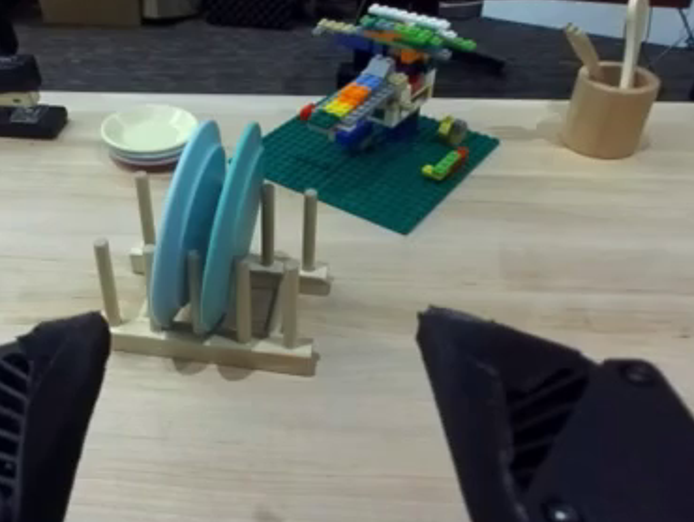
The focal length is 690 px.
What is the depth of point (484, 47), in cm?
288.0
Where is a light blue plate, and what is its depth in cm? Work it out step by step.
Location: (199, 175)
Edge pixels: (162, 326), (211, 121)
Size in the image = √((211 − 162)² + (326 − 121)²) = 211 px
Real size ≈ 10.8 cm
Distance = focal length × real size / size in the image = 690 × 10.8 / 211 = 35.3 cm
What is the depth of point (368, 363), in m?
0.383
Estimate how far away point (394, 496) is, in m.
0.319
